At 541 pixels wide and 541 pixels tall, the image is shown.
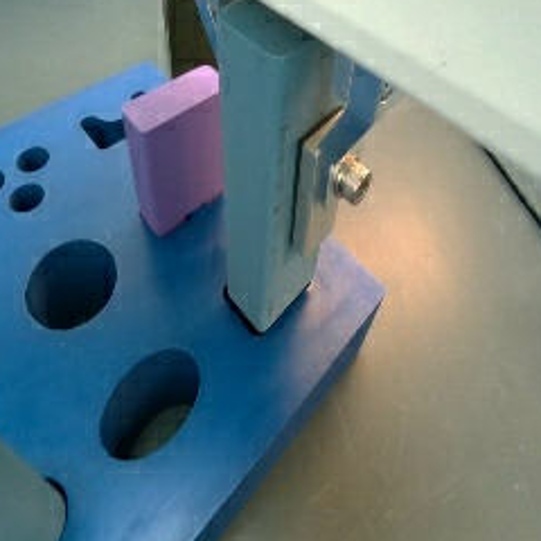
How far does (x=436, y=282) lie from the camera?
0.863 ft

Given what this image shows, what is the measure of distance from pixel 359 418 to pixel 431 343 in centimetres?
6.9

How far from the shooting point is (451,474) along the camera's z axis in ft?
0.646

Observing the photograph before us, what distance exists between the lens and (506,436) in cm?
21.1

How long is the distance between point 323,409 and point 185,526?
0.332 ft

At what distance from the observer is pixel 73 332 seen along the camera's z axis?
0.521ft

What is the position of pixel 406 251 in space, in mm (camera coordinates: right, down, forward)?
(105, -11, 275)

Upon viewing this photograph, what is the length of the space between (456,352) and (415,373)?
3.4cm

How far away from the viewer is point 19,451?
0.435 ft

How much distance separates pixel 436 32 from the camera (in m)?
0.066

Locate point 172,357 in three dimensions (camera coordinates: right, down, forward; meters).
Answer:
(-0.046, 0.031, 0.165)

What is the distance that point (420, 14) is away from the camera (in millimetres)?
68

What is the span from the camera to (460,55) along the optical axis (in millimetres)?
64

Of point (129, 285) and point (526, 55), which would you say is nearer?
point (526, 55)

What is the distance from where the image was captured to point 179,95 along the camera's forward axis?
0.555 feet

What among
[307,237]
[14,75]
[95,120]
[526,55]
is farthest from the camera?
[14,75]

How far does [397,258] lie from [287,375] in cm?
14.8

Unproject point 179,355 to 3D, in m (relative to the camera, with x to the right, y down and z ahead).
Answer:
(-0.043, 0.030, 0.163)

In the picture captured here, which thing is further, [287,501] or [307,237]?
[287,501]

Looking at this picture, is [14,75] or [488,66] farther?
[14,75]

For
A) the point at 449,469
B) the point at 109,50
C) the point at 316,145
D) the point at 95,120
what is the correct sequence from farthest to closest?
the point at 109,50
the point at 95,120
the point at 449,469
the point at 316,145

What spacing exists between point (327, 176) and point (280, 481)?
125mm

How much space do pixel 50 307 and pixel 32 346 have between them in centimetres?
3.9
